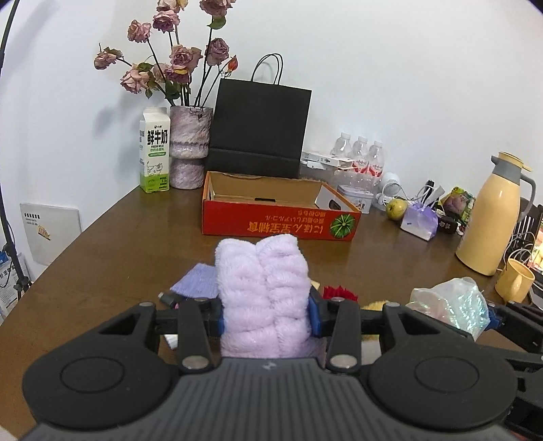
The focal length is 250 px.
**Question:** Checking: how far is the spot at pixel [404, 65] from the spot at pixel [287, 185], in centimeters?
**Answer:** ~61.8 cm.

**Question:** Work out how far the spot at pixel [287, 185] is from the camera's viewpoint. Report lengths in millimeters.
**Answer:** ~692 mm.

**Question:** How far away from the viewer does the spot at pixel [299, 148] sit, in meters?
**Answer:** ~0.667 m.

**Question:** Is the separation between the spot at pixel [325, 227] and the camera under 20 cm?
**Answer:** No.

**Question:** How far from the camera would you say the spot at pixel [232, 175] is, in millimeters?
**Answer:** ~652 mm.

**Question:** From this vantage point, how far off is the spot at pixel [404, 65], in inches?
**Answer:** ~26.1 in.

